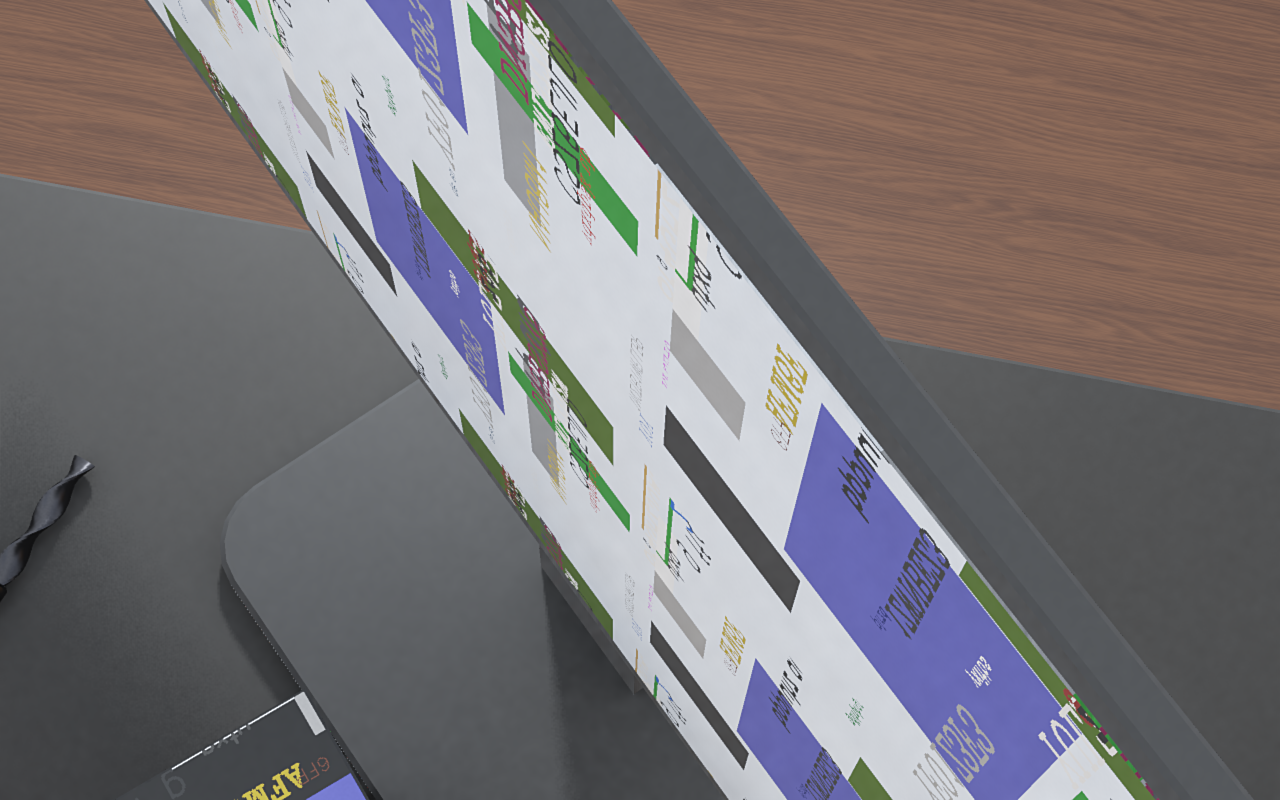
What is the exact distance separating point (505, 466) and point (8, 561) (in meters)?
0.226

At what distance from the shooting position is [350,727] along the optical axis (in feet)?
2.496

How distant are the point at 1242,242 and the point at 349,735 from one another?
118.6cm

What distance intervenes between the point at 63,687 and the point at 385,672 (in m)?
0.111

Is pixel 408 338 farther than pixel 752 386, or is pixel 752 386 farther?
pixel 408 338

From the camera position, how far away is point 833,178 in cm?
178.8

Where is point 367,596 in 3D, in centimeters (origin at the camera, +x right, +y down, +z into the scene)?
(-9.3, 6.7, 77.6)

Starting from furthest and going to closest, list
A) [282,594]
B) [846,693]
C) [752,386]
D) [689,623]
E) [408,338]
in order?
[282,594] → [408,338] → [689,623] → [846,693] → [752,386]

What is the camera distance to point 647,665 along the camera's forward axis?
635 millimetres

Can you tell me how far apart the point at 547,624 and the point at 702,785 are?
0.249 ft

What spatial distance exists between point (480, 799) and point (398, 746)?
0.033 m

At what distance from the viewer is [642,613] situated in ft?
1.941

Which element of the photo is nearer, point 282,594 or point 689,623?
point 689,623

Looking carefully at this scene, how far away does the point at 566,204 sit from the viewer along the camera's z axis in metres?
0.407

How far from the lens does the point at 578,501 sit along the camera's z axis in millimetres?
577

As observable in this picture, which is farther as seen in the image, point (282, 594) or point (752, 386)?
point (282, 594)

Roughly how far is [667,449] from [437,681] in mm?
334

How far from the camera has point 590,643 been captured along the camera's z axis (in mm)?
771

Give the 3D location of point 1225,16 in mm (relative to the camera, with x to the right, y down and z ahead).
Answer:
(476, -312, 1841)

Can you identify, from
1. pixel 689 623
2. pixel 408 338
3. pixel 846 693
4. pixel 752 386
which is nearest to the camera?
pixel 752 386

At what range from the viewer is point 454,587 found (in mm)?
778

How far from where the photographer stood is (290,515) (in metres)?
0.786

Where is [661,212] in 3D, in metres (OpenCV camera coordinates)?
(0.003, -0.030, 0.357)
